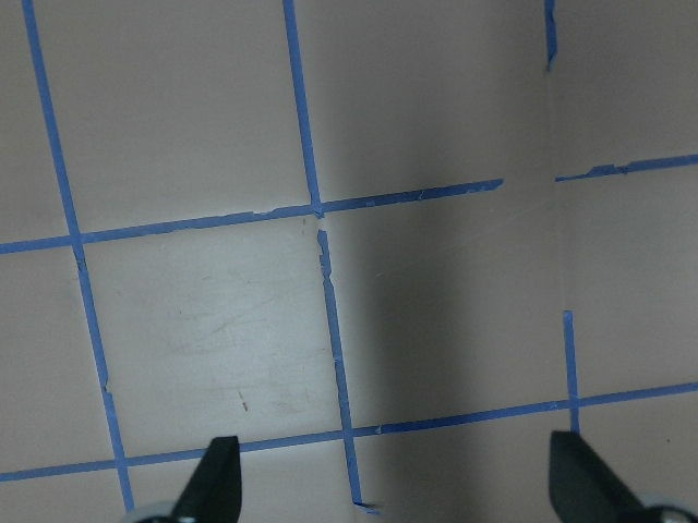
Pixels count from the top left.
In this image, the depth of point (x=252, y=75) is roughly 0.49 m.
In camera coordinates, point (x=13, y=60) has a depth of 0.48 m.
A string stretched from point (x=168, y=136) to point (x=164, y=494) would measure 0.38 m.
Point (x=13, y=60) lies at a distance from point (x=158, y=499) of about 0.47 m.
